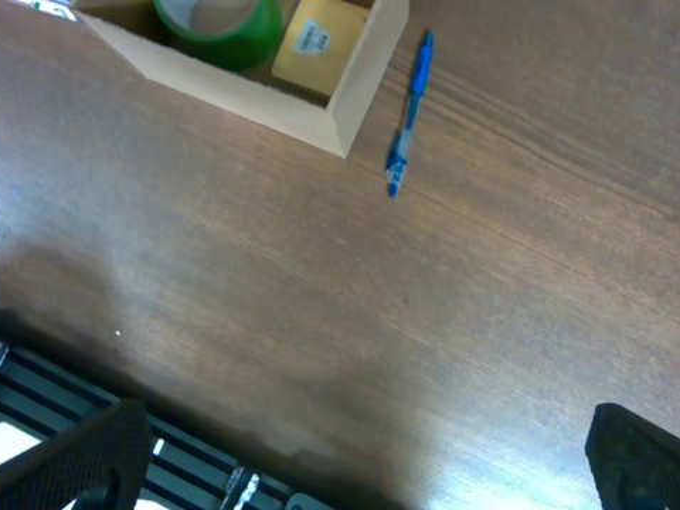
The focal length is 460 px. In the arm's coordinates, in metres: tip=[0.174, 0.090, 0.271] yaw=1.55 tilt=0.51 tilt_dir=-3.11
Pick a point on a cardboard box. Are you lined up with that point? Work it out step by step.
Cardboard box: at (316, 119)
Where the gripper would land: (383, 323)
Offset right in the image ≈ -0.045 m
Offset up in the image ≈ 0.142 m
Image right, in the arm's axes = (cos(yaw), sin(yaw)) = (cos(1.55), sin(1.55)) = (0.021, 1.000)
Image up, in the arm's axes = (-sin(yaw), cos(yaw)) = (-1.000, 0.021)
Move = offset right × image right + offset up × image up = -0.045 × (0.021, 1.000) + 0.142 × (-1.000, 0.021) = (-0.143, -0.042) m
Target = tip + move = (0.174, 0.090) + (-0.143, -0.042) = (0.031, 0.048) m
Length of the move = √((-0.143)² + (-0.042)²) = 0.149 m
Lined up (within 0.02 m)? 0.149 ≥ 0.02, so no
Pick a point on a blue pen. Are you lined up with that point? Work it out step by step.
Blue pen: at (395, 167)
Where the gripper would land: (383, 323)
Offset right in the image ≈ 0.010 m
Offset up in the image ≈ 0.127 m
Image right, in the arm's axes = (cos(yaw), sin(yaw)) = (cos(1.55), sin(1.55)) = (0.021, 1.000)
Image up, in the arm's axes = (-sin(yaw), cos(yaw)) = (-1.000, 0.021)
Move = offset right × image right + offset up × image up = 0.010 × (0.021, 1.000) + 0.127 × (-1.000, 0.021) = (-0.127, 0.013) m
Target = tip + move = (0.174, 0.090) + (-0.127, 0.013) = (0.047, 0.103) m
Length of the move = √((-0.127)² + 0.013²) = 0.128 m
Lined up (within 0.02 m)? 0.128 ≥ 0.02, so no
